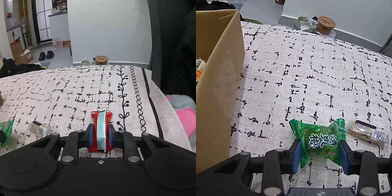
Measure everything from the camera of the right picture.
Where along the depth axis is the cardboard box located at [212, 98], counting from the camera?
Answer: ~12.5 cm.
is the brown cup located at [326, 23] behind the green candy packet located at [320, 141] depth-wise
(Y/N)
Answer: Y.
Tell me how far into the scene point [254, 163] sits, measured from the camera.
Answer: ~9.4 cm.
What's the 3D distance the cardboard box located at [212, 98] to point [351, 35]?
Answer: ~135.6 cm.
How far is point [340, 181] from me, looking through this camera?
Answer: ~17.7 cm.
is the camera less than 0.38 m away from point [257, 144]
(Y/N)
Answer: Y.
